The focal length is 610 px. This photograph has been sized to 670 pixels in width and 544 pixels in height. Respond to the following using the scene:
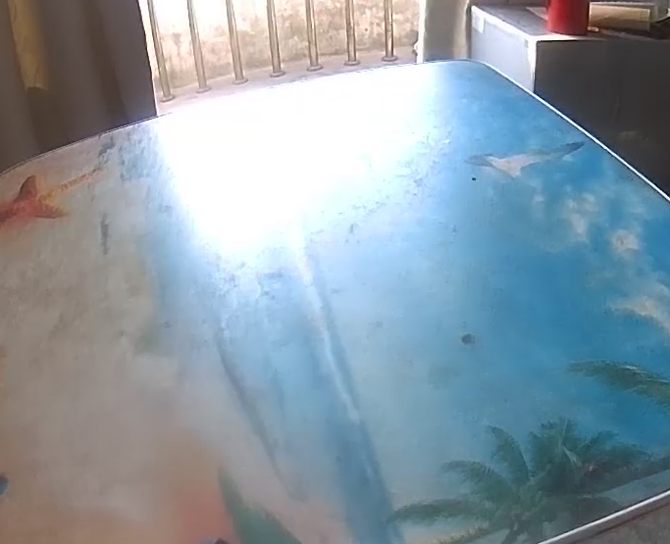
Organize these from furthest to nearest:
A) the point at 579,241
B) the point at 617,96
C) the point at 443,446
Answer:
the point at 617,96
the point at 579,241
the point at 443,446

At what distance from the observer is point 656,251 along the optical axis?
33.5 centimetres

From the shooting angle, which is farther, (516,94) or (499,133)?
(516,94)

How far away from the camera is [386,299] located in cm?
32.8

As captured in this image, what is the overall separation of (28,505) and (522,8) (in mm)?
1320

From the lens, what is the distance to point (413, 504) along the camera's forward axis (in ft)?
0.730

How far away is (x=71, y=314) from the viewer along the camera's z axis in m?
0.367

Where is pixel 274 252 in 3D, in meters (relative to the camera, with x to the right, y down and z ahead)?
(-0.039, -0.013, 0.383)

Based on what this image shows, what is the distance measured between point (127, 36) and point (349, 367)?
993 mm

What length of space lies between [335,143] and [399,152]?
0.059 metres

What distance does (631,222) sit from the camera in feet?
1.196

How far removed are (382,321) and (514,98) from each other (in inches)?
13.90

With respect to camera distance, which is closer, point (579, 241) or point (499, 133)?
point (579, 241)

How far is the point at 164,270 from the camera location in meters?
0.386

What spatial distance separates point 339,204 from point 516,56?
840 mm

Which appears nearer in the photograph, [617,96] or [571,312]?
[571,312]

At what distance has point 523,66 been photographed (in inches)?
42.08

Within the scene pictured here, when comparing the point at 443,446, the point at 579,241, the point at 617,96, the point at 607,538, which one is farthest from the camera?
the point at 617,96

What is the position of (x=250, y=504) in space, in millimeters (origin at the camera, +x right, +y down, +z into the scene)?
(-38, 93, 234)

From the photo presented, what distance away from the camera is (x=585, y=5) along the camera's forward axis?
998mm

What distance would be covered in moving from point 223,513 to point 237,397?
65mm

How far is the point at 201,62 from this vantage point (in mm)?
2211

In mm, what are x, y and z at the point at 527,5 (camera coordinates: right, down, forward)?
(401, -633, 1252)
